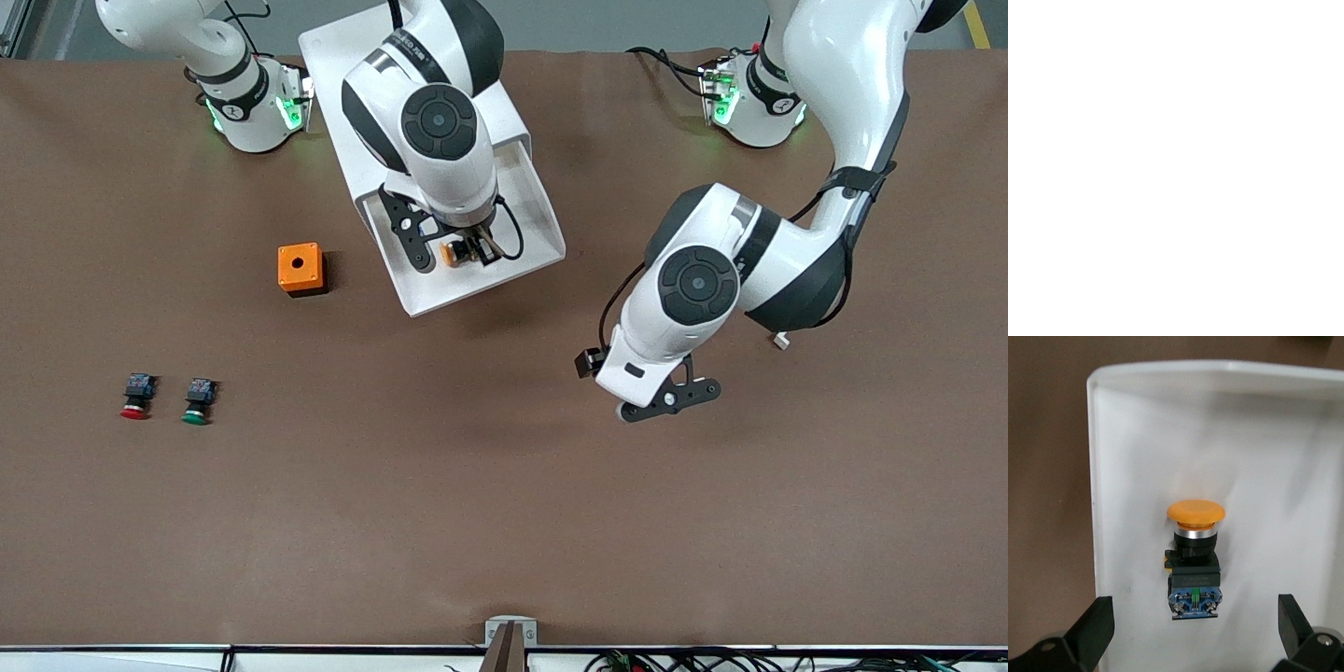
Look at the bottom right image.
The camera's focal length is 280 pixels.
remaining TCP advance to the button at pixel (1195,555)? 2.5 centimetres ahead.
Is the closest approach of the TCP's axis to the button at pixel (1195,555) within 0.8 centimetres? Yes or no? no
